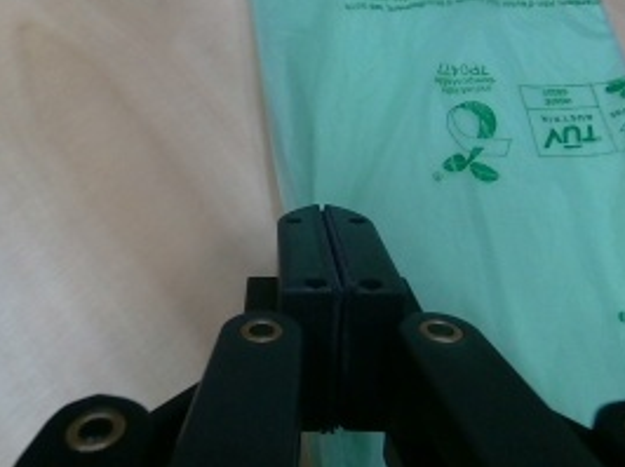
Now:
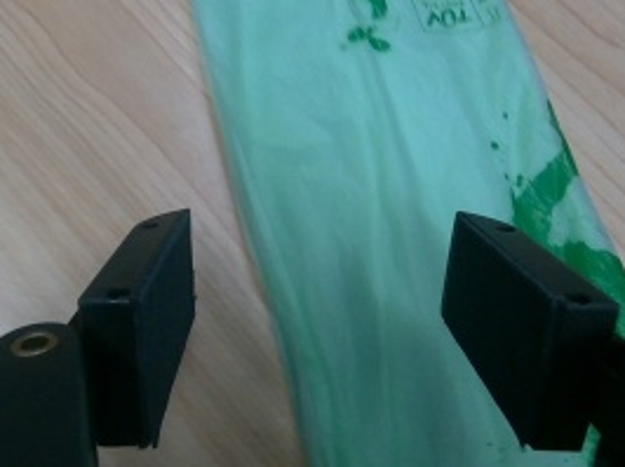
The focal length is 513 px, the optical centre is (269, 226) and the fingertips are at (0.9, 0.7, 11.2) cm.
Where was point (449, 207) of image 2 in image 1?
[560, 401]
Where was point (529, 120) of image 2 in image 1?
out of view
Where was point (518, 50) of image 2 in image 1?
out of view
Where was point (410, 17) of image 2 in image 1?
[523, 136]
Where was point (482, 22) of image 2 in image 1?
[616, 144]
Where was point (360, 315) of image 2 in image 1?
out of view
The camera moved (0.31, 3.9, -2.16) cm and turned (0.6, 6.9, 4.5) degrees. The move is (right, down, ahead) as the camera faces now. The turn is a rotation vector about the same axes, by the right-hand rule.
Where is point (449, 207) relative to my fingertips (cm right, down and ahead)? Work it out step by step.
Same point in image 1: (560, 401)
Lens distortion: small
Without the rotation = (560, 401) rotated by (-0.6, -6.9, -4.5) degrees = (496, 377)
Disparity in y = 377 − 207 = 170 px
Pixels from centre = 377 − 226 = 151 px
Depth = (focal length × move down − pixels from centre × move ahead) ÷ disparity = (513 × 3.9 − 151 × (-2.16)) ÷ 170 = (2000.7 − (-326.16)) ÷ 170 = 2326.86 ÷ 170 = 13.7 cm
Right of the camera = (x − centre x) × depth ÷ focal length = (449 − 269) × 13.7 ÷ 513 = 4.8 cm
Down from the camera = (y − centre y) × depth ÷ focal length = (207 − 226) × 13.7 ÷ 513 = -0.5 cm
Offset = (right, down, depth) − fingertips = (4.8, -0.5, 13.7) − (0.9, 0.7, 11.2) = (3.9, -1.2, 2.5) cm
Between the fingers? no
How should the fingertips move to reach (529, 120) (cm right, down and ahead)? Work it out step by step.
Same point in image 1: out of view, so can't triangulate
Depth ≈ 15.0 cm
Right of the camera = (x − centre x) × depth ÷ focal length = (529 − 269) × 15.0 ÷ 513 = 7.6 cm
Down from the camera = (y − centre y) × depth ÷ focal length = (120 − 226) × 15.0 ÷ 513 = -3.1 cm
Offset = (right, down, depth) − fingertips = (7.6, -3.1, 15.0) − (0.9, 0.7, 11.2) = (6.7, -3.8, 3.8) cm
Between the fingers? no
